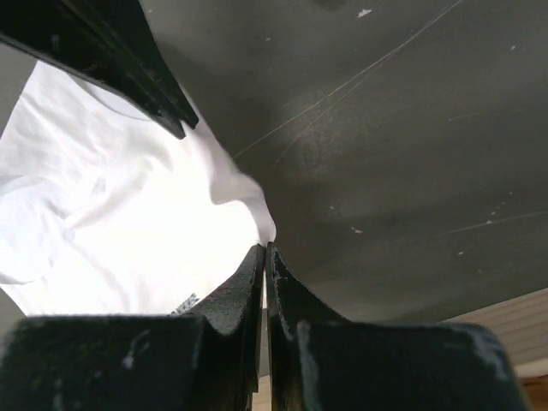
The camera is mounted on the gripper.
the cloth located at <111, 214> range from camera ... 24.4 cm.
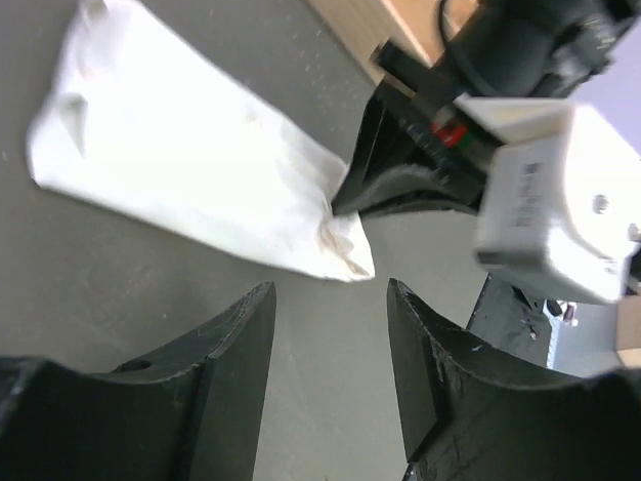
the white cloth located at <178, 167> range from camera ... 20.3 cm.
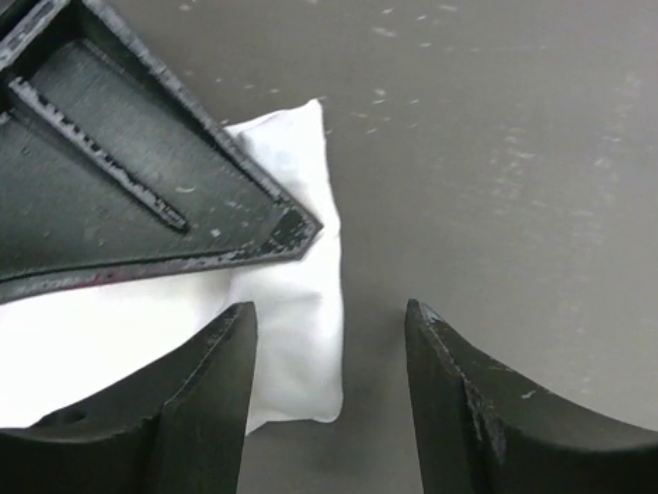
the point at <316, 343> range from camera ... 15.2 cm.
